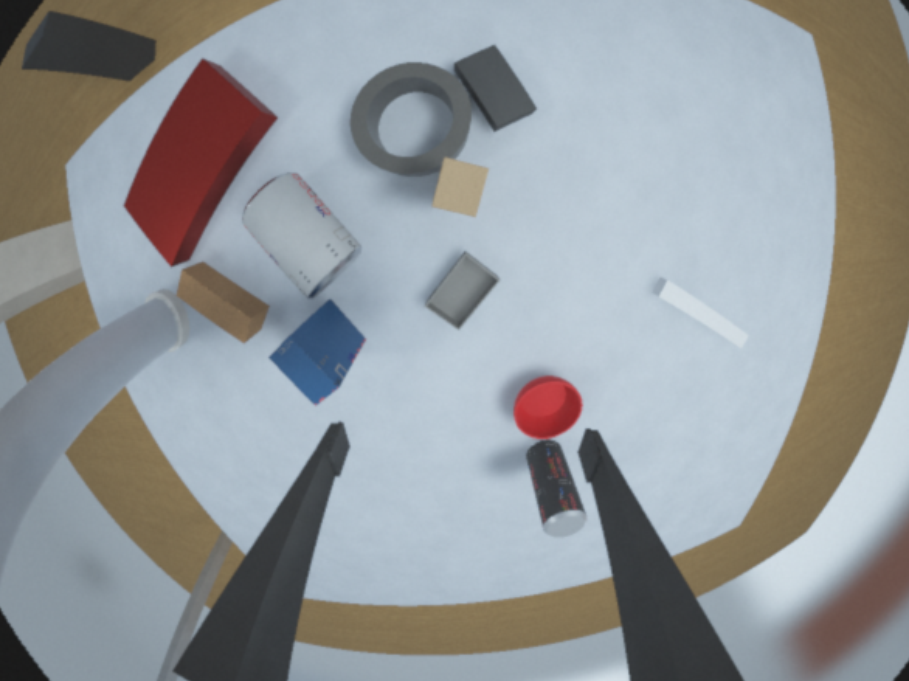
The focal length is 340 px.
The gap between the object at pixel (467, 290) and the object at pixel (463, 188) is 4 centimeters.
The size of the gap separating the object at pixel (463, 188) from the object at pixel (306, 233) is 8 centimeters.
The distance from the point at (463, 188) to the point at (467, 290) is 16 centimeters.
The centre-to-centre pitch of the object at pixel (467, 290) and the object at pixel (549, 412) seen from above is 17 centimeters.
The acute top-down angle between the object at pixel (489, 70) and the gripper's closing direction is 58 deg.
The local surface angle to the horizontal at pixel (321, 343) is 90 deg.
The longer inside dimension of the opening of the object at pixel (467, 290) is 7 centimeters.
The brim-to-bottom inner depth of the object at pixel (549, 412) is 3 centimeters.
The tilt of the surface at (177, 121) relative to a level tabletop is 0 deg.
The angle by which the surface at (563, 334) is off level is 0 deg.
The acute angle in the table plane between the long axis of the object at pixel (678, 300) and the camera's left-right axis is 21 deg.
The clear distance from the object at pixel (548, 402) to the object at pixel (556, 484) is 3 centimeters.
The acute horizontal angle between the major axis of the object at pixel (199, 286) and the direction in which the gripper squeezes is 32 deg.
